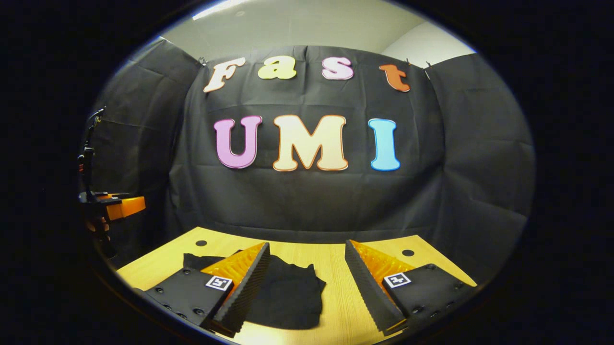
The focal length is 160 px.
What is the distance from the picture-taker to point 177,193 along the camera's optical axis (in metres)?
0.785

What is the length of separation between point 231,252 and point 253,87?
948mm

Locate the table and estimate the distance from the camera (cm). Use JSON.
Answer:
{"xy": [336, 268], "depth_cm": 44.6}

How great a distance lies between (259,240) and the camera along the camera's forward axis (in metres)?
0.644

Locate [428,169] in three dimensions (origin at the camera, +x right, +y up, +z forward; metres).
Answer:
(0.702, 0.116, 0.682)

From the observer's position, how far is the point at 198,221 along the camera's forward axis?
840mm

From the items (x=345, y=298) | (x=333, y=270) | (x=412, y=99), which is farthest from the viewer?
(x=412, y=99)

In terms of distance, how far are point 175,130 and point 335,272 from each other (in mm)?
1220

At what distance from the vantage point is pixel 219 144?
762 mm

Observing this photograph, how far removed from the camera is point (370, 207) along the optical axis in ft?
2.486

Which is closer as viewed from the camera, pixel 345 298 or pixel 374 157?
pixel 345 298

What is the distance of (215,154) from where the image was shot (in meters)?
0.763

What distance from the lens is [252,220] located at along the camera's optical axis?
2.695 feet

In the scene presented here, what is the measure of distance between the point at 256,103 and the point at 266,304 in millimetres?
957

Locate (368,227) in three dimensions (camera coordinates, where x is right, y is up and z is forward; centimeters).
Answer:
(35.3, -24.5, 78.6)

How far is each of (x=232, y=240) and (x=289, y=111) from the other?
752mm

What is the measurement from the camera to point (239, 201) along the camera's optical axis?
80.6 centimetres

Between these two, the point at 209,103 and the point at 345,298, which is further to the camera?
the point at 209,103
